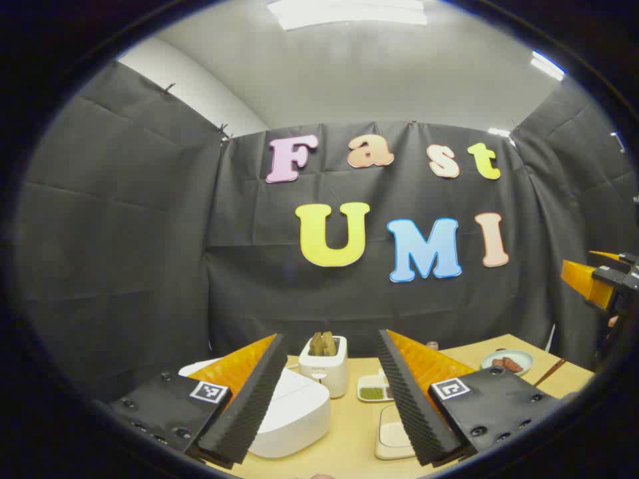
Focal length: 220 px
Looking through the camera, point (357, 379) is about 59.7 centimeters away.
Looking through the camera, point (413, 180) is about 99.0 centimeters away.
Point (264, 93) lies at roughly 221.1 centimeters from the camera.
The depth of point (353, 265) is 96.9 centimeters.
Between point (293, 83) and point (333, 309), the one closer to the camera is point (333, 309).
